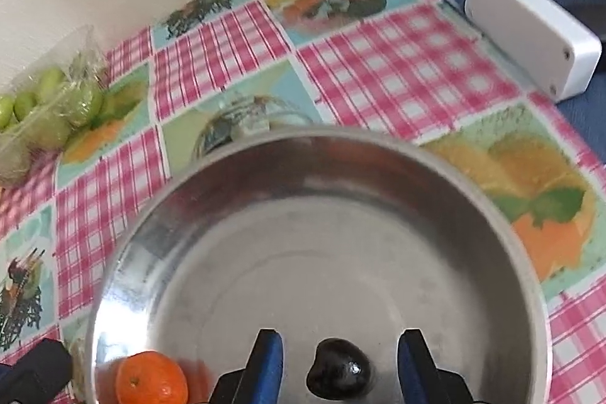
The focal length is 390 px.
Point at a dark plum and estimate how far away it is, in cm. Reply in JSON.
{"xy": [338, 369], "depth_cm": 16.3}
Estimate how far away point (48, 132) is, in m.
0.28
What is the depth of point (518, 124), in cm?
21.6
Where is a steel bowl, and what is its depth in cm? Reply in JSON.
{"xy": [313, 133], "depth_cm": 20.3}
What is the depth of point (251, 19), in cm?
32.0
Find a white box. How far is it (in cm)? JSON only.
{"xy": [530, 29], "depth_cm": 20.2}
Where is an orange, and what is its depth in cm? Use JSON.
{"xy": [151, 387], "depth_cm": 16.7}
